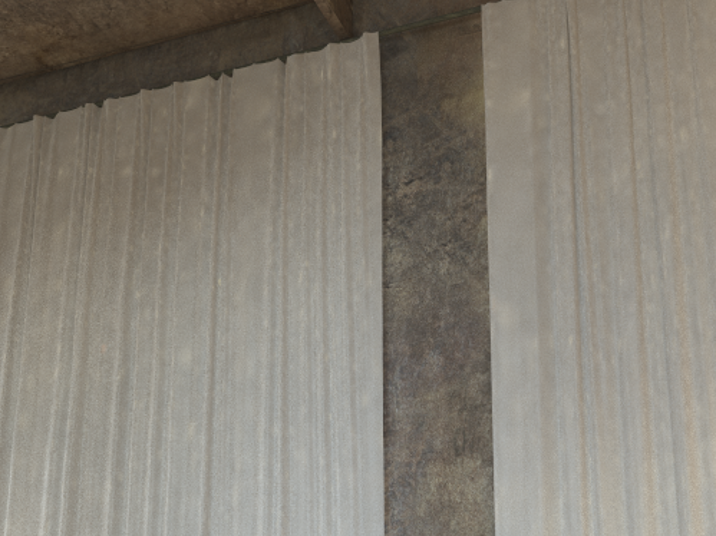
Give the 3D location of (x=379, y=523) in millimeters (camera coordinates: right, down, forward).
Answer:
(161, 2010, 9834)

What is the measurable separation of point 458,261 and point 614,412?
2059 millimetres

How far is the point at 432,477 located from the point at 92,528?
3.06 metres

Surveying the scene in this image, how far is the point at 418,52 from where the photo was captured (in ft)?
39.5

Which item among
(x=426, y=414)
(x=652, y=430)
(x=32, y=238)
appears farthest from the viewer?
(x=32, y=238)

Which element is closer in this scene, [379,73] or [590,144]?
[590,144]

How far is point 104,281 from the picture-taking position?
1202cm

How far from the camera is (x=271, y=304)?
11.2m

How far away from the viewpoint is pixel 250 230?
11.6m

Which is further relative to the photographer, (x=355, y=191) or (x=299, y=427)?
(x=355, y=191)

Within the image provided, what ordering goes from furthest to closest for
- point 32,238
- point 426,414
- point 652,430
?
point 32,238 > point 426,414 > point 652,430

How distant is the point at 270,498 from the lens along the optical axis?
33.8ft

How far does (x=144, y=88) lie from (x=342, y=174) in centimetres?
272

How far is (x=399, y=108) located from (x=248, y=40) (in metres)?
1.94

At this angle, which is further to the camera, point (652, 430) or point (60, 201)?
point (60, 201)

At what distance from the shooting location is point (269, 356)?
429 inches

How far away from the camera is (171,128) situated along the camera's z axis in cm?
1256

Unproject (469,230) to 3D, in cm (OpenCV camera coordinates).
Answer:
(96, -32, 1094)

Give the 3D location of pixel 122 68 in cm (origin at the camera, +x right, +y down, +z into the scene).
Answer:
(-234, -195, 1341)

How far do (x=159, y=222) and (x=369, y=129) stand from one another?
7.05 feet

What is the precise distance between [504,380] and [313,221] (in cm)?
247

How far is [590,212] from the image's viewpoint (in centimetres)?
1038

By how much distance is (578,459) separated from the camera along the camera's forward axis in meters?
9.36
